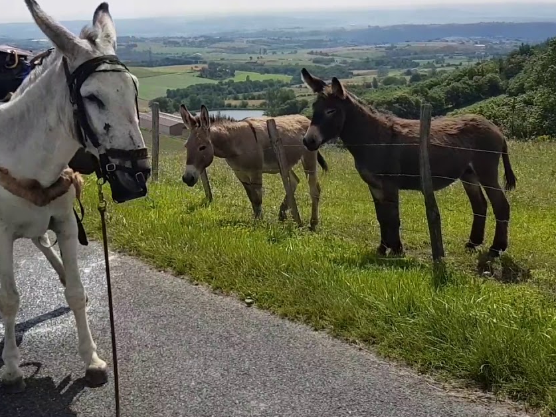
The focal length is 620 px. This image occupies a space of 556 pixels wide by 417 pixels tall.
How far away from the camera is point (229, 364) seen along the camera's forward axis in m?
4.23

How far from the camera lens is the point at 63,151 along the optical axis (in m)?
3.43

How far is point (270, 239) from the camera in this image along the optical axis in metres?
6.83

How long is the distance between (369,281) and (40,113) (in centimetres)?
307

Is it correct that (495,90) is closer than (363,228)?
No

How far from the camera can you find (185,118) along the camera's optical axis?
9.69 metres

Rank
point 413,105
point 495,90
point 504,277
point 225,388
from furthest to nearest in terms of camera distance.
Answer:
point 495,90 > point 413,105 > point 504,277 > point 225,388

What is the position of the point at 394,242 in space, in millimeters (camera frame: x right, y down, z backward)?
(1341, 396, -7335)

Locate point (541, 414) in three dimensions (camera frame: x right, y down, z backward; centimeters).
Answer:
(148, 116, -366)

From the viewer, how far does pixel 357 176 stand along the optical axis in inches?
571

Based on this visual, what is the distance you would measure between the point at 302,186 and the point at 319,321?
7.93m

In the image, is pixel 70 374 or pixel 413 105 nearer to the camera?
pixel 70 374

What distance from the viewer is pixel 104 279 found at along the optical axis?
588 centimetres

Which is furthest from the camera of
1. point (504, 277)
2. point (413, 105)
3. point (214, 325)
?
point (413, 105)

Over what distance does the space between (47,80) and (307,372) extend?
247 centimetres

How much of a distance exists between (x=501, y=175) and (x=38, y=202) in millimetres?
11307

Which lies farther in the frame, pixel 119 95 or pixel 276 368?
pixel 276 368

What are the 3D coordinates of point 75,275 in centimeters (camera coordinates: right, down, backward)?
(-132, 44, -391)

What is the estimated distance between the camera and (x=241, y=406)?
12.2 ft

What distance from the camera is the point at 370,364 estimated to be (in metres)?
4.26

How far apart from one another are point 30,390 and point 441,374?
2649mm

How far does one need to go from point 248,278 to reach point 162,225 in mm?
1847

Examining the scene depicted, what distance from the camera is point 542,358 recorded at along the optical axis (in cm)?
397
